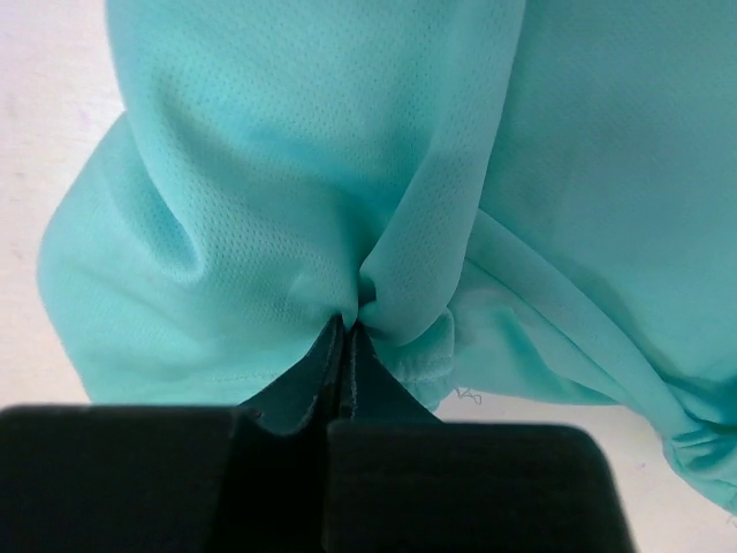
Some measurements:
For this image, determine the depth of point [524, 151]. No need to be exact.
13 centimetres
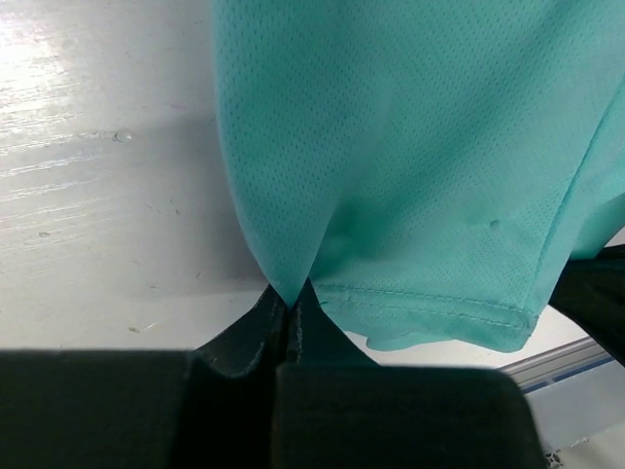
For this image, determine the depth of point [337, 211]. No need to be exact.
13 centimetres
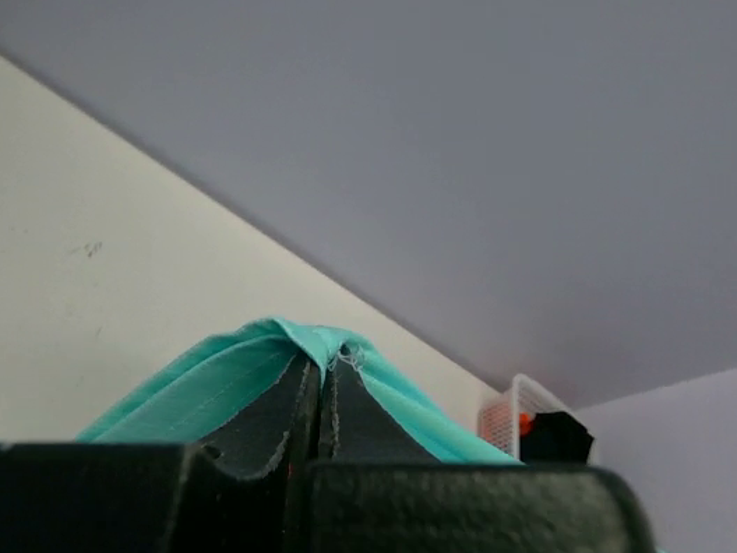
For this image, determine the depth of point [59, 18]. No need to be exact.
62 centimetres
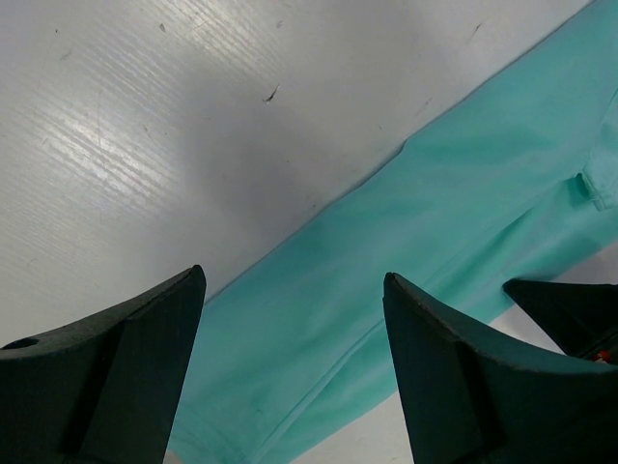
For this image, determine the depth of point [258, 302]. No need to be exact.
28 centimetres
